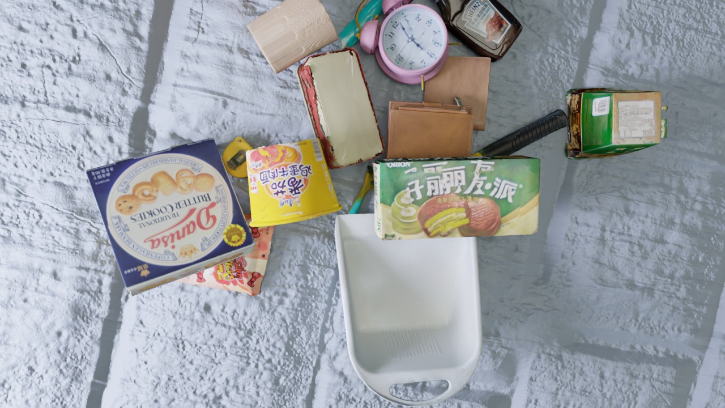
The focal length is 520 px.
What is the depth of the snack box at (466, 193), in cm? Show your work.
Edge pixels: (373, 199), (539, 195)
True span ≈ 24.5 cm
Apparent span = √((539 − 373)² + (199 − 195)²) = 166 px
Depth = focal length × true span / apparent span = 520 × 24.5 / 166 = 76.7 cm
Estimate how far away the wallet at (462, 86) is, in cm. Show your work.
Edge pixels: (474, 56), (474, 130)
True span ≈ 11.6 cm
Apparent span = 130 − 56 = 74 px
Depth = focal length × true span / apparent span = 520 × 11.6 / 74 = 81.5 cm
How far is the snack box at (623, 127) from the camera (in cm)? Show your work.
Edge pixels: (568, 122), (666, 122)
True span ≈ 15.5 cm
Apparent span = 666 − 568 = 98 px
Depth = focal length × true span / apparent span = 520 × 15.5 / 98 = 82.2 cm
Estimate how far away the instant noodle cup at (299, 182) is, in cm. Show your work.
Edge pixels: (250, 222), (341, 207)
True span ≈ 13.5 cm
Apparent span = √((341 − 250)² + (222 − 207)²) = 92 px
Depth = focal length × true span / apparent span = 520 × 13.5 / 92 = 76.3 cm
